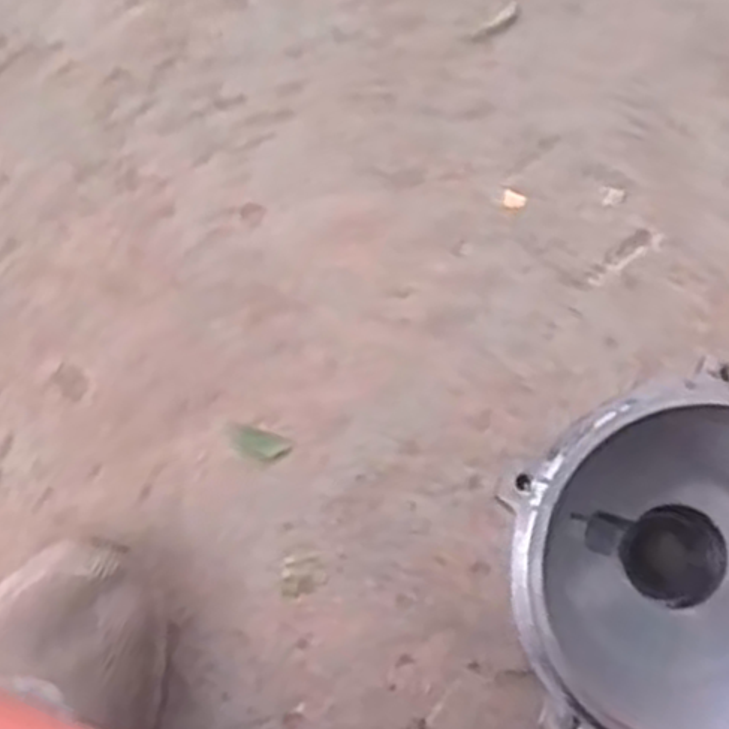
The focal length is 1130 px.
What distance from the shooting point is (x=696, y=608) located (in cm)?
61.1

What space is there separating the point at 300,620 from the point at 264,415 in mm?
124

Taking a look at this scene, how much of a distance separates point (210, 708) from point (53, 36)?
43.2cm

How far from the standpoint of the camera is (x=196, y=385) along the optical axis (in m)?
0.695

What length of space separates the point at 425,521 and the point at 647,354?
0.173 m

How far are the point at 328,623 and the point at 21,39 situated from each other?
41.8cm

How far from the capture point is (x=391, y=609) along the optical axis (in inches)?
26.41

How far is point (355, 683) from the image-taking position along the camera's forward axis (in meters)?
0.665

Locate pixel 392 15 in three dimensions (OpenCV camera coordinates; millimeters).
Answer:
(19, -229, 745)

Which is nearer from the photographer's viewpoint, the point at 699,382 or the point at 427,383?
the point at 699,382

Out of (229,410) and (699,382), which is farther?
(229,410)

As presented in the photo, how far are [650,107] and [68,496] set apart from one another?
44.1cm

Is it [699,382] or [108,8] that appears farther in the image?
[108,8]

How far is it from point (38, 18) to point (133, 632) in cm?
39.6

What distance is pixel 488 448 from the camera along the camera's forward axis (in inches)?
27.42

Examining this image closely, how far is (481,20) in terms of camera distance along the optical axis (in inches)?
29.28

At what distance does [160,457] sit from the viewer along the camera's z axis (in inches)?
27.11

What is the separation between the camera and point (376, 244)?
72.0 centimetres

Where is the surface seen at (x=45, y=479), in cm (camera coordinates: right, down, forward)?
(-19.4, 7.0, 69.3)

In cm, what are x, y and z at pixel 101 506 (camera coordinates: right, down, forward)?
(-15.9, 8.6, 68.7)

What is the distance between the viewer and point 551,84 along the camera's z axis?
733mm
